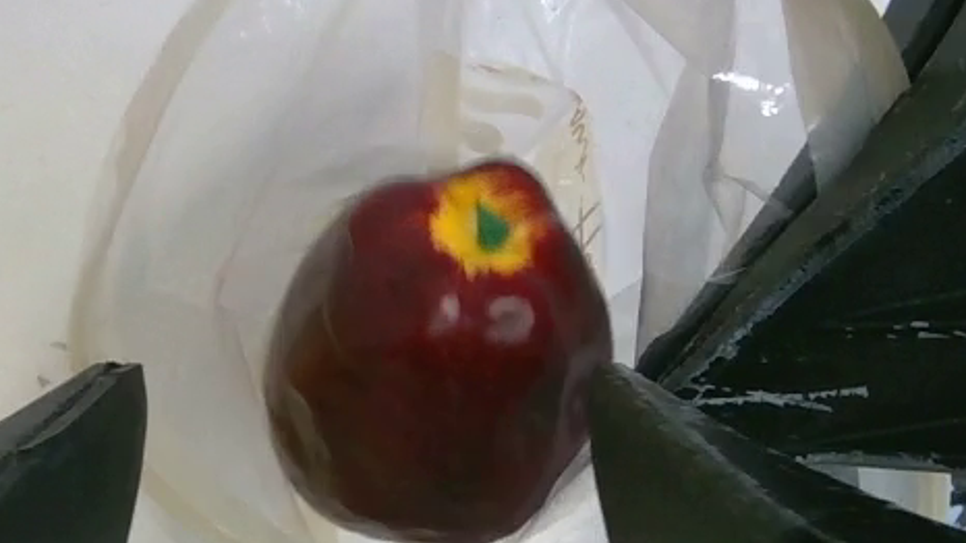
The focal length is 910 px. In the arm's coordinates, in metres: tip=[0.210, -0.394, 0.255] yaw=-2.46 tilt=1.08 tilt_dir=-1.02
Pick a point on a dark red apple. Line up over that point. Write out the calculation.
Dark red apple: pixel (438, 359)
Spot straight below the gripper: (357, 398)
Error right in the picture ≈ 0.011 m
Error up in the picture ≈ 0.006 m
Picture right, in the arm's axes = (cos(yaw), sin(yaw)) = (cos(-2.46), sin(-2.46)) = (-0.777, -0.630)
Picture up, in the arm's axes = (-sin(yaw), cos(yaw)) = (0.630, -0.777)
Move = error right * picture right + error up * picture up = 0.011 * (-0.777, -0.630) + 0.006 * (0.630, -0.777) = (-0.005, -0.012) m
New position = tip + move = (0.210, -0.394) + (-0.005, -0.012) = (0.205, -0.406) m
Length of the move = sqrt((-0.005)^2 + (-0.012)^2) = 0.013 m
Already lined up (within 0.02 m)? 0.013 < 0.02, so yes
